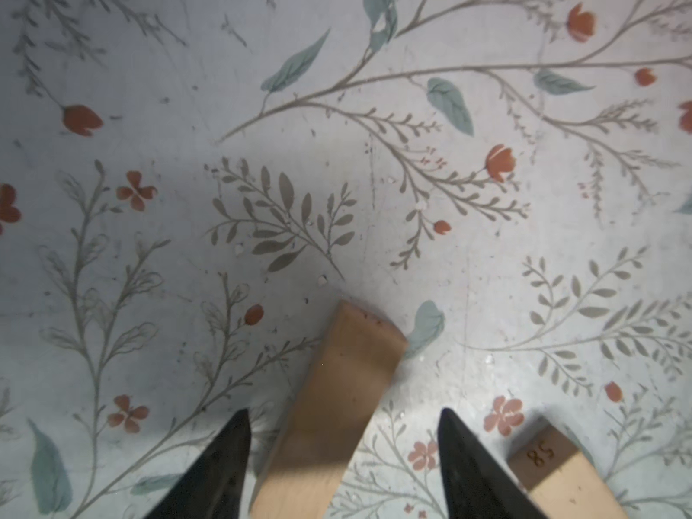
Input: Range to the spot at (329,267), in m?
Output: 0.107 metres
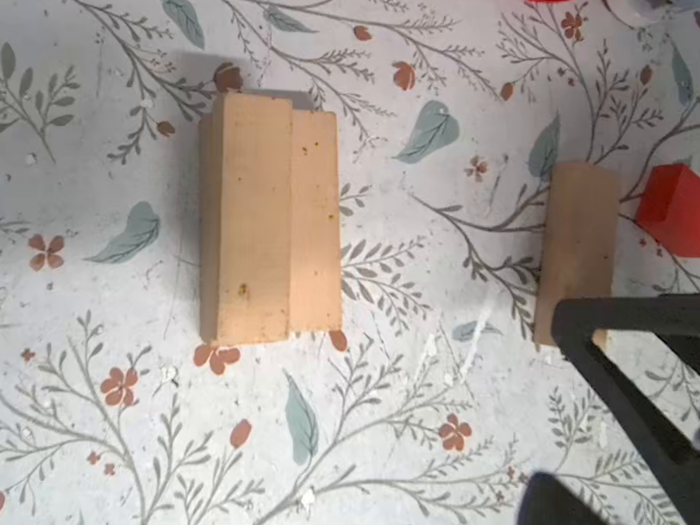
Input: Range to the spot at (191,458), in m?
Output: 0.207 metres
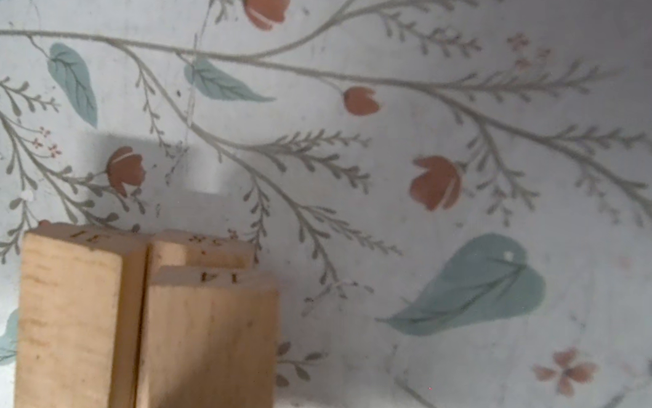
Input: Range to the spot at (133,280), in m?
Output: 0.083 metres
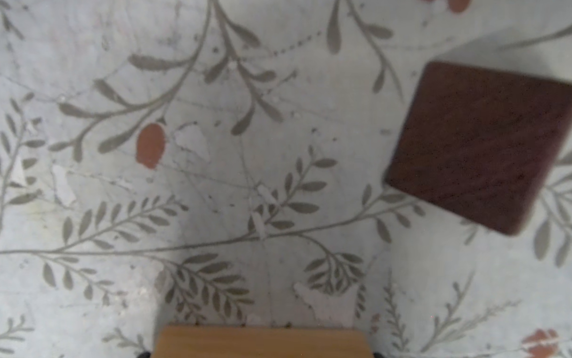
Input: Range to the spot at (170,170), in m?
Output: 0.080 metres
